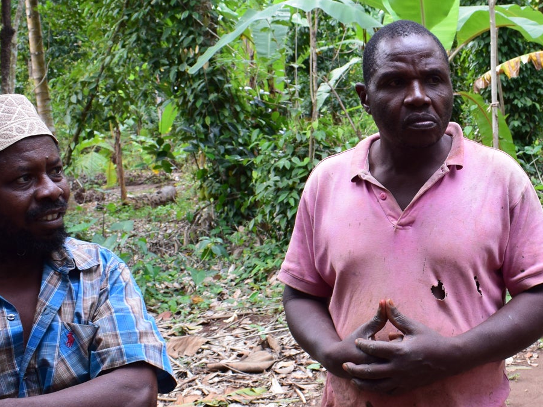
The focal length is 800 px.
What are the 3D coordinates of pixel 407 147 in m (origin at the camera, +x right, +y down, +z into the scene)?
(0.36, -0.15, 2.09)

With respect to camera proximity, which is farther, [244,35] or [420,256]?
[244,35]

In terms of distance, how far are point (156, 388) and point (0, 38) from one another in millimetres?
6647

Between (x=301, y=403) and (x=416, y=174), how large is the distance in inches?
116

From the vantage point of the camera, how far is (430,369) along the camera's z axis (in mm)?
1828

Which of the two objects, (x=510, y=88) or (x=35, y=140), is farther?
(x=510, y=88)

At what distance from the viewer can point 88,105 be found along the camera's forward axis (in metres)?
8.70

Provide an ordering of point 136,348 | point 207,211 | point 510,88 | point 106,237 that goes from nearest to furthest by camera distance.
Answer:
point 136,348
point 106,237
point 207,211
point 510,88

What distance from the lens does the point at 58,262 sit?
2060 mm

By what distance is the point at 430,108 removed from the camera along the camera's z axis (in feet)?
6.65

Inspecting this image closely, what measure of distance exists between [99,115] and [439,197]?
23.7 ft

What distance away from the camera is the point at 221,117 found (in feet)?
27.0

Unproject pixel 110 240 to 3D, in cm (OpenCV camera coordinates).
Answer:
(-139, 32, 728)

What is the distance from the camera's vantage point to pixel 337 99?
263 inches

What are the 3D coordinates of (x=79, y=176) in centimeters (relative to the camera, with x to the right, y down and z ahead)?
(-363, -53, 1592)

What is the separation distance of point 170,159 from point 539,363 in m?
5.13

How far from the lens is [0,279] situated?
6.69 ft

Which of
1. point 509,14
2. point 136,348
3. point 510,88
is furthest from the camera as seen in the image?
point 510,88

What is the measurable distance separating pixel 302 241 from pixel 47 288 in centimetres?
66

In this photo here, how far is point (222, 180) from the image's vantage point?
328 inches

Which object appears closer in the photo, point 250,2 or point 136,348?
point 136,348

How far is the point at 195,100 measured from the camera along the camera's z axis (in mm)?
8174

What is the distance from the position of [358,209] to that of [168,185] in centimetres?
1264
